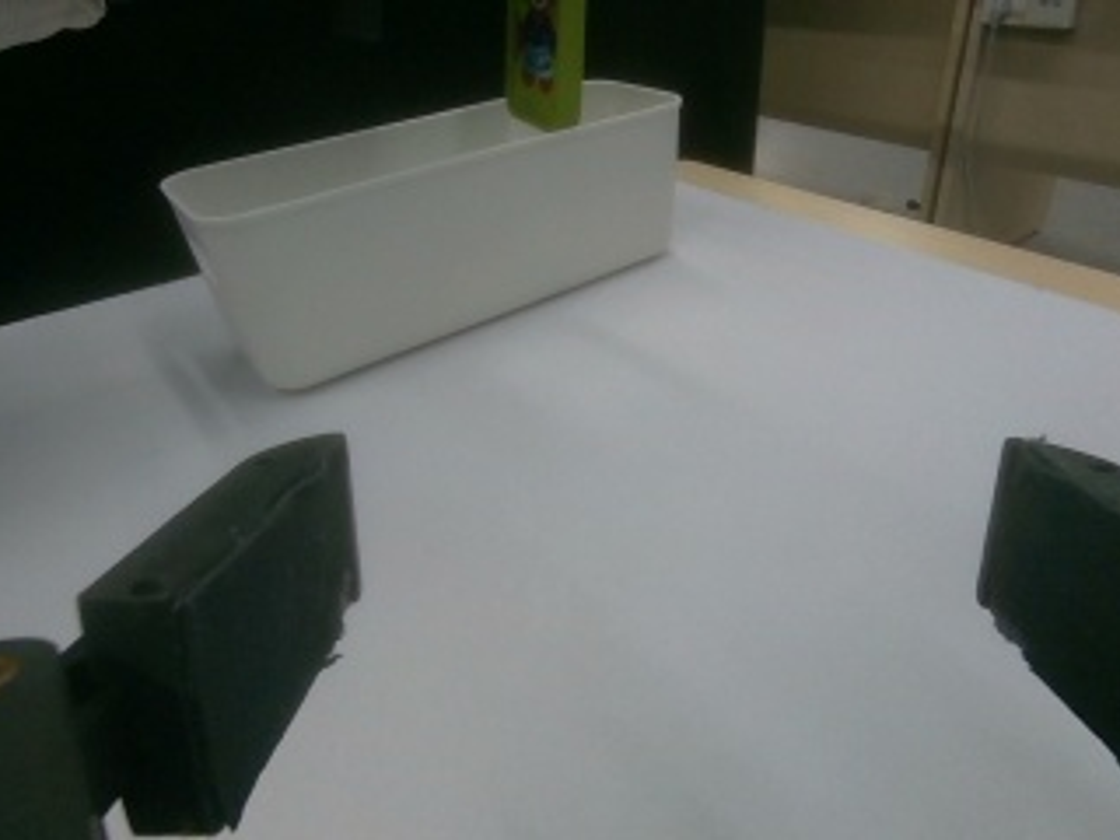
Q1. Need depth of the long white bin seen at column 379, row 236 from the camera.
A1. 36.1 cm

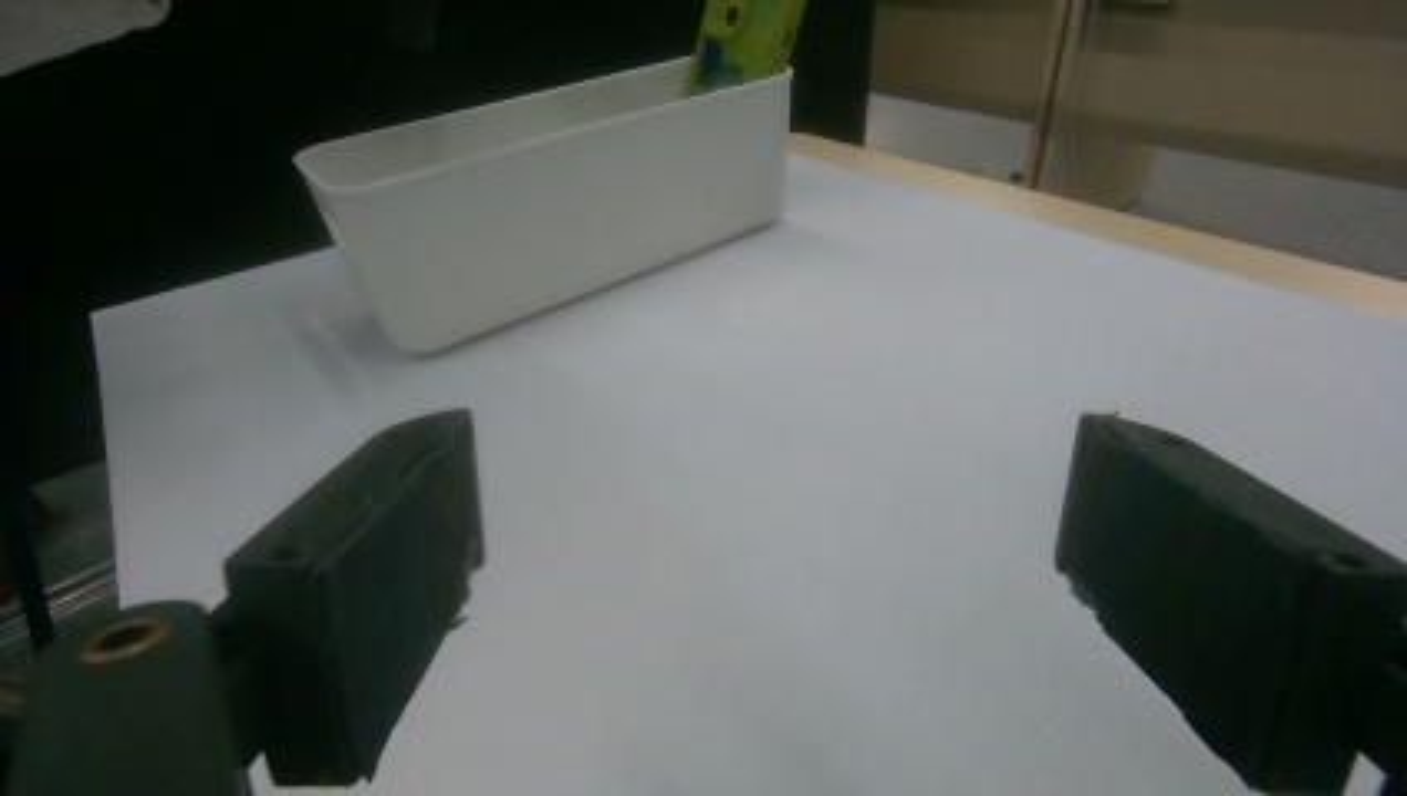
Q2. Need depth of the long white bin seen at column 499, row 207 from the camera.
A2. 35.4 cm

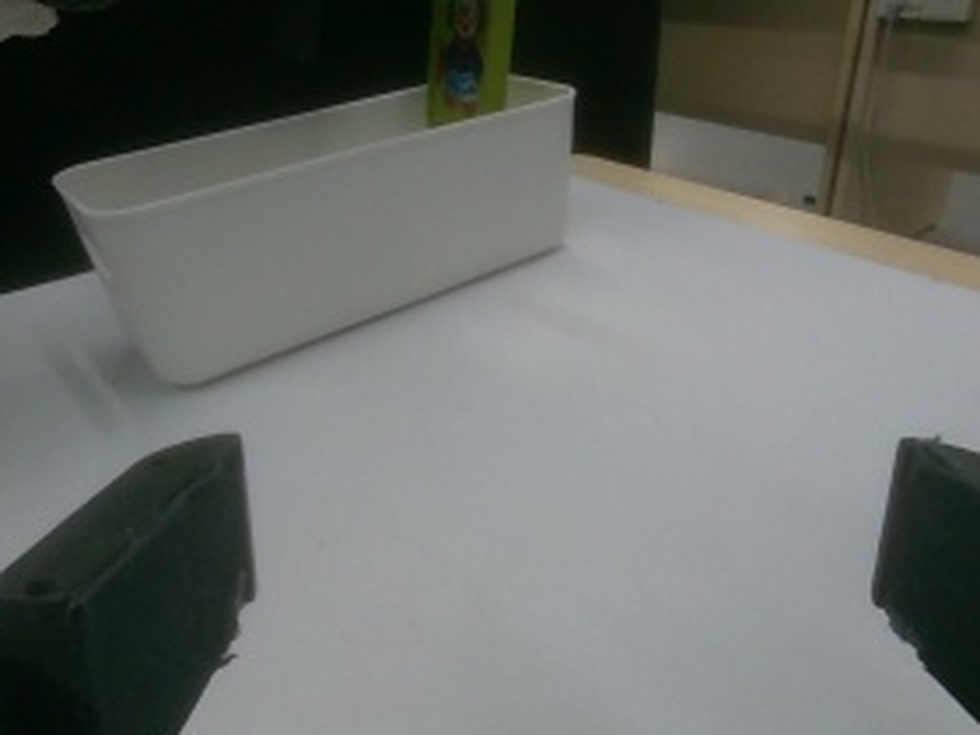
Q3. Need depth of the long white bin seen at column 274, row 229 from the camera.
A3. 35.9 cm

